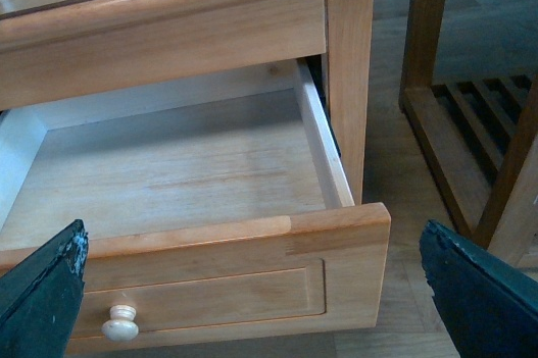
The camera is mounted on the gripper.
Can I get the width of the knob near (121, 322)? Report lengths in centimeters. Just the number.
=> 2.2
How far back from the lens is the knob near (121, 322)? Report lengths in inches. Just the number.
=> 10.7
